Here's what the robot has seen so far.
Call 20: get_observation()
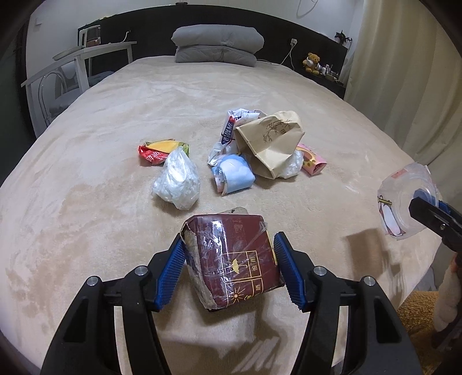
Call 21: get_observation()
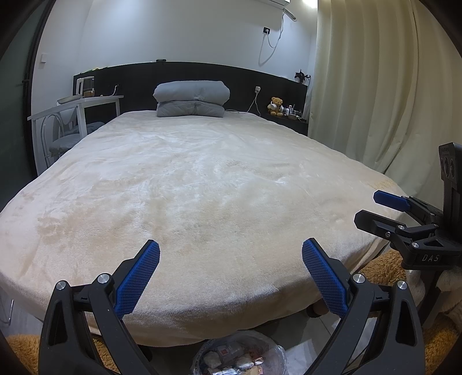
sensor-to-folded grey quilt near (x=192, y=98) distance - 136 centimeters
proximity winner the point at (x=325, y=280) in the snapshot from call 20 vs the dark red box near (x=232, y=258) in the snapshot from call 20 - the point at (x=325, y=280) in the snapshot from call 20
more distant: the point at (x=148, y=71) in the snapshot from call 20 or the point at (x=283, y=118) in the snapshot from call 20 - the point at (x=148, y=71) in the snapshot from call 20
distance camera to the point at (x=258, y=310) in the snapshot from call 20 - 13 centimeters
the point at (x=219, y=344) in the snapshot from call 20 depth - 11 centimeters
